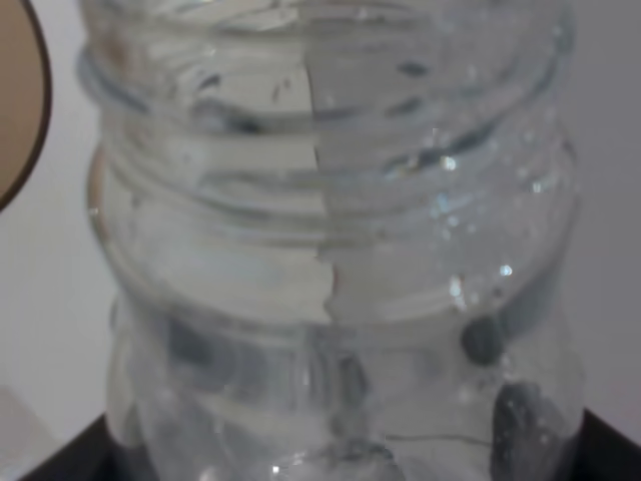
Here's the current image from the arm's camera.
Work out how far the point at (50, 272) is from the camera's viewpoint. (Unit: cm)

22.3

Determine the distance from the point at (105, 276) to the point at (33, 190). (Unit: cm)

4.4

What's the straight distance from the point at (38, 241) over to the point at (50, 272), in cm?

1.2

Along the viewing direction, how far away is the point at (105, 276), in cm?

24.3

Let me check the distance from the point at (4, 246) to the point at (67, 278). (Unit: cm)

2.7

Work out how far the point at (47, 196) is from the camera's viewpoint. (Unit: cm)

22.1

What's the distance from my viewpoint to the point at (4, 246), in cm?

20.8

